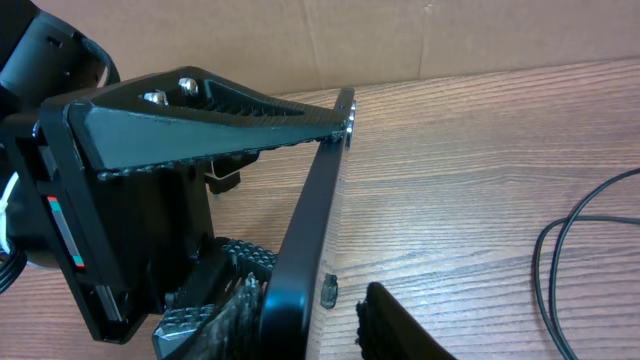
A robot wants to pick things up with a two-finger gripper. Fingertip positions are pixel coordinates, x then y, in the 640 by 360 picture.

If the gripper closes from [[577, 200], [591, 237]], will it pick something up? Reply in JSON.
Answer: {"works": false, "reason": "slips"}

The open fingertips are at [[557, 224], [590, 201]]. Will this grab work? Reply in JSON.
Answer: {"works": false, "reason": "finger_hits_object"}

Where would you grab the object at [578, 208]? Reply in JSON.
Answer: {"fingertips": [[560, 210], [619, 179]]}

